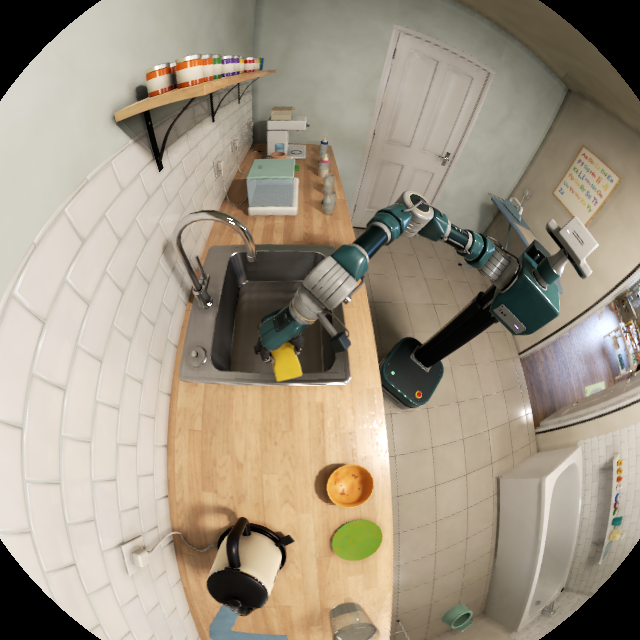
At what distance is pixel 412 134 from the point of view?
1.40m

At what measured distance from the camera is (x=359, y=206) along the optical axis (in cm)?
210.7

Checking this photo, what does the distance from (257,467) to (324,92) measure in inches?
82.52

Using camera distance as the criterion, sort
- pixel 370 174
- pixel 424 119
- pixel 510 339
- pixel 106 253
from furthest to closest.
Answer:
pixel 510 339 → pixel 370 174 → pixel 424 119 → pixel 106 253

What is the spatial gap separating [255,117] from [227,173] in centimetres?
79.3

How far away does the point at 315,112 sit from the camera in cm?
125.0

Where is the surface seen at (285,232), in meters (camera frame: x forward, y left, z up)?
(0.906, 0.142, 0.359)

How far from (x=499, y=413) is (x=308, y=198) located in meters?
2.23

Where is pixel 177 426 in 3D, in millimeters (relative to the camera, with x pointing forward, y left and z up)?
(521, 397, -297)

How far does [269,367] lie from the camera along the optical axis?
0.81 m

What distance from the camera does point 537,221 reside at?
4.764 ft

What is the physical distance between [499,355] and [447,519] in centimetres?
156.2

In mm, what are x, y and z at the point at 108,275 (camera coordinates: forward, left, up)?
(313, 406, 85)

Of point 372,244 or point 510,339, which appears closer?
point 372,244

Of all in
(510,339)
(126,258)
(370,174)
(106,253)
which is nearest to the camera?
(106,253)

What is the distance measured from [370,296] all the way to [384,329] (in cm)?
31.6

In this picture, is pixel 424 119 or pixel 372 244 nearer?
pixel 372 244

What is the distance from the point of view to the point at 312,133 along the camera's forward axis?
141.3 cm

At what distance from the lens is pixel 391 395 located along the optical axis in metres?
1.42

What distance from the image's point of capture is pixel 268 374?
2.060 feet

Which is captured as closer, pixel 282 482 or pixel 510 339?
pixel 282 482

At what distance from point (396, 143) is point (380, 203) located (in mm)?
665

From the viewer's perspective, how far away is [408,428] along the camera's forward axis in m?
1.44
